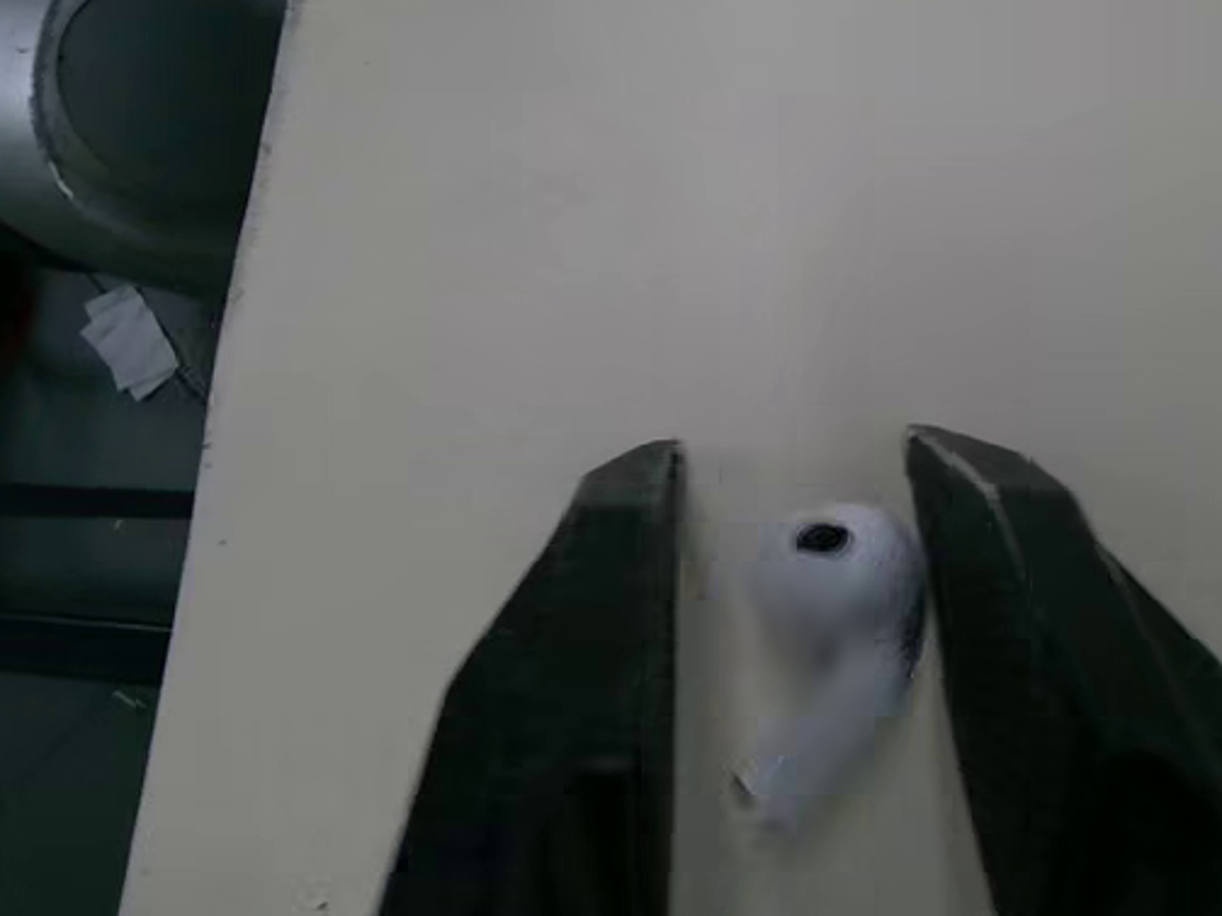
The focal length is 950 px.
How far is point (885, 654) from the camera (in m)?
0.090
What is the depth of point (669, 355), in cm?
10.6
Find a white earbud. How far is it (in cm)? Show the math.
Location: (841, 567)
Endpoints: (819, 801), (847, 503)
Apparent size = √((847 − 819)² + (801 − 503)²) = 299 px
Real size ≈ 2.8 cm
Distance = focal length × real size / apparent size = 950 × 2.8 / 299 = 8.9 cm
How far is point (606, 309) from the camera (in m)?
0.107
